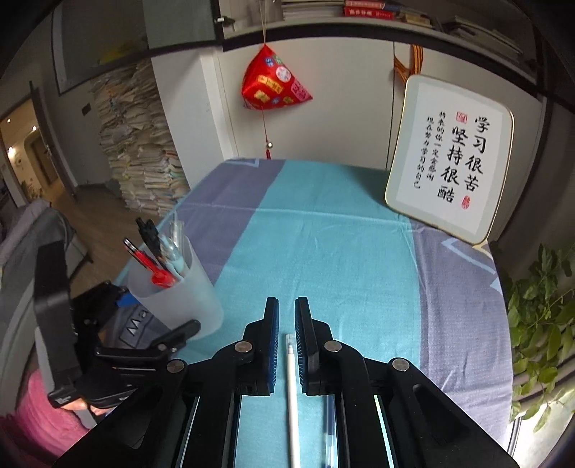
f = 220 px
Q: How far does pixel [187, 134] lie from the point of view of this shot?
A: 67.8 centimetres.
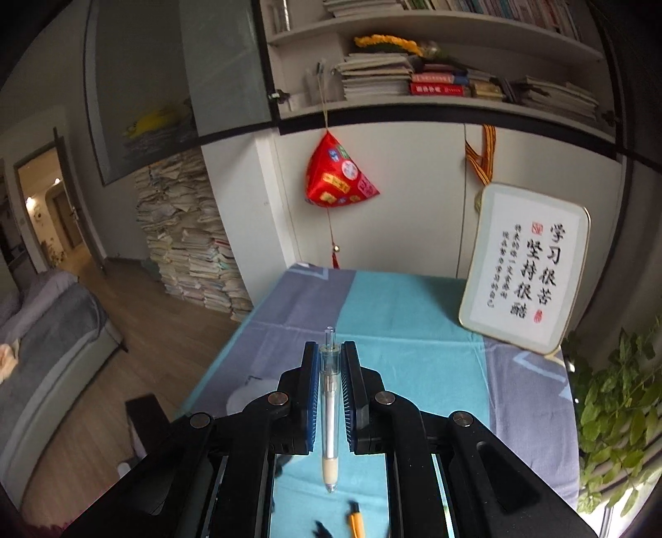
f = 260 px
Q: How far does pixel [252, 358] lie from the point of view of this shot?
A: 39.6 centimetres.
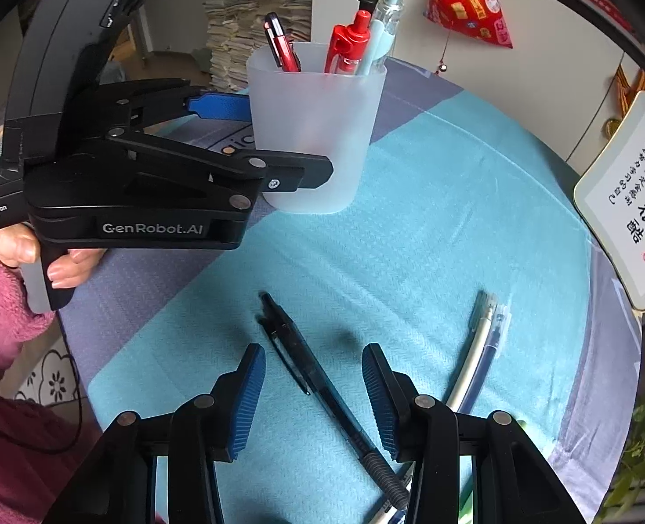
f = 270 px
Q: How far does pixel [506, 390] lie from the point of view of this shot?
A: 12.0 centimetres.
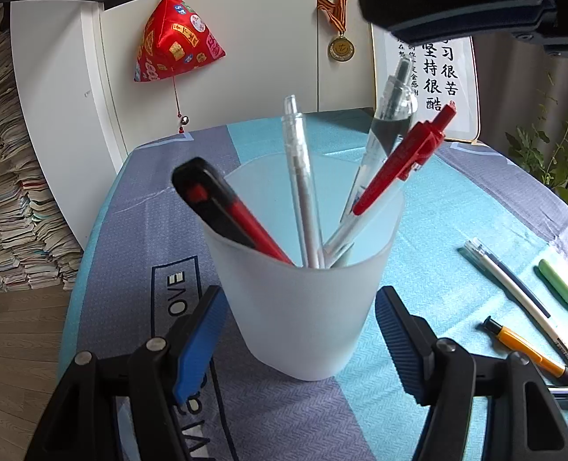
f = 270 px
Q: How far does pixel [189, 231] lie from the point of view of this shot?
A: 22.8 centimetres.
